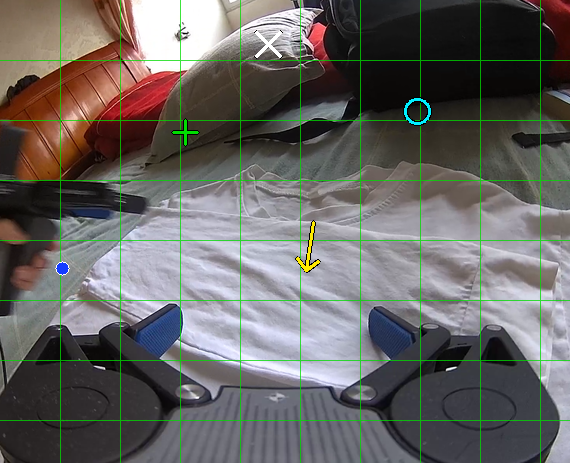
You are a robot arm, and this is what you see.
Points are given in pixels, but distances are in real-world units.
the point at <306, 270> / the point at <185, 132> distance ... 48 centimeters
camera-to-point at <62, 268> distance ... 37 centimeters
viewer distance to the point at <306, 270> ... 19 centimeters
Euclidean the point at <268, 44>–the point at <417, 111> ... 33 centimeters
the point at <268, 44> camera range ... 48 centimeters
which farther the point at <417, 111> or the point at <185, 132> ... the point at <185, 132>
